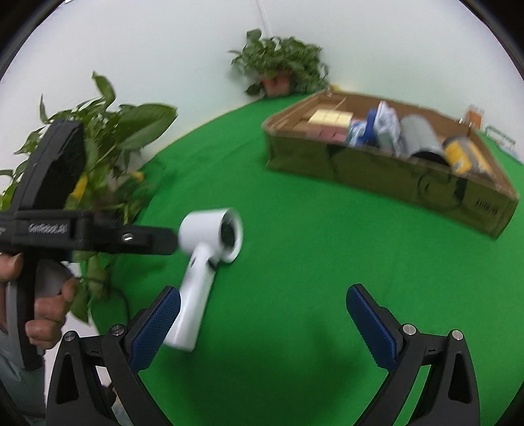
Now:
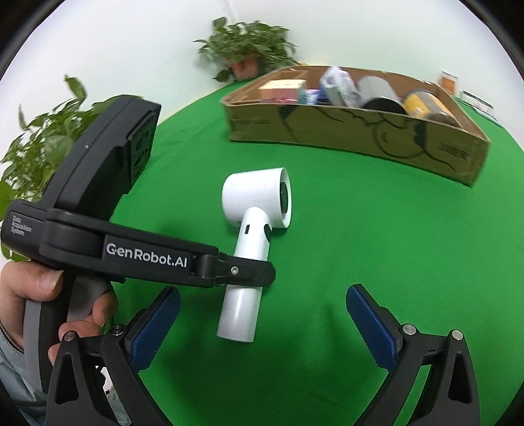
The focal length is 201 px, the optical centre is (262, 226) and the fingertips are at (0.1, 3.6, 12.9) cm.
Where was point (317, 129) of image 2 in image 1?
[362, 173]
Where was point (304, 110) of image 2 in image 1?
[352, 153]
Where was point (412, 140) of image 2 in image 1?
[451, 194]
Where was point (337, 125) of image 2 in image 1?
[384, 171]
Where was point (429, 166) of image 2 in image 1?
[460, 220]
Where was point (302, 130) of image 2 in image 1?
[347, 171]
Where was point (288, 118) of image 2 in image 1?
[335, 157]
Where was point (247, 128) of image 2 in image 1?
[287, 158]
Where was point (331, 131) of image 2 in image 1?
[376, 176]
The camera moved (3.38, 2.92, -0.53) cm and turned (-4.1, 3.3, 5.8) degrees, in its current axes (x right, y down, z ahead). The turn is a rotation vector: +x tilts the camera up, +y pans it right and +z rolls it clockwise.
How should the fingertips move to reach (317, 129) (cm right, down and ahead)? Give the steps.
Match in image 1: (362, 173)
Lens distortion: too large to triangulate
Estimated depth ≈ 22.9 cm
Right of the camera ≈ 7.1 cm
Down from the camera ≈ -12.5 cm
Offset = (right, down, depth) − fingertips = (7.1, -12.5, 22.9) − (0.1, 3.6, 12.9) = (7.0, -16.1, 10.0) cm
Between the fingers? no
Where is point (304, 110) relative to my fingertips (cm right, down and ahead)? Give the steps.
Match in image 1: (352, 153)
Lens distortion: too large to triangulate
Estimated depth ≈ 21.6 cm
Right of the camera ≈ 5.2 cm
Down from the camera ≈ -14.4 cm
Offset = (right, down, depth) − fingertips = (5.2, -14.4, 21.6) − (0.1, 3.6, 12.9) = (5.1, -18.0, 8.7) cm
Between the fingers? no
